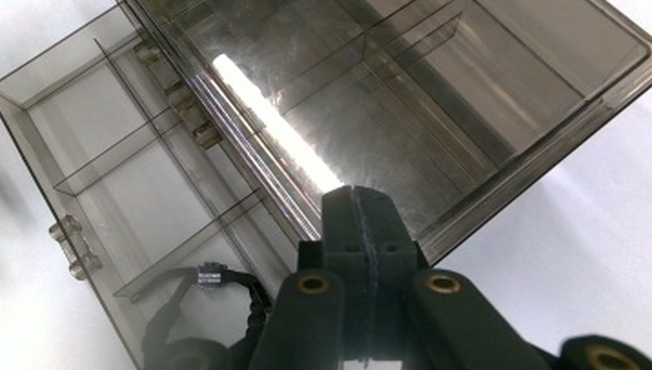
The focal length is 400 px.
1. Estimate how far from the lens the spot at 643,181 is. Report lengths in cm. A rough figure will do.
From where the picture was taken, the spot at 643,181 is about 22cm away.
2. Estimate how far from the lens the spot at 554,121 is. Report lengths in cm. A rough figure will do.
From where the picture was taken, the spot at 554,121 is about 13cm away.
3. Estimate how far from the lens the spot at 479,232 is. Report lengths in cm. A rough figure will do.
From where the picture was taken, the spot at 479,232 is about 22cm away.
4. Estimate how far from the lens the spot at 48,183 is. Report lengths in cm. A rough figure will do.
From where the picture was taken, the spot at 48,183 is about 23cm away.
5. Estimate how far from the lens the spot at 636,53 is. Report lengths in cm. A rough figure will do.
From where the picture was taken, the spot at 636,53 is about 13cm away.
